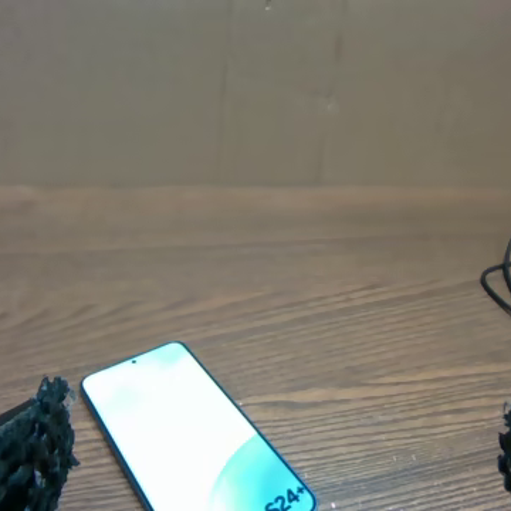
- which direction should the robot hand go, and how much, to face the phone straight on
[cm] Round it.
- 5 centimeters to the left, then 15 centimeters down
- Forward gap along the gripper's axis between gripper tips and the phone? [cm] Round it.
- 11 centimeters
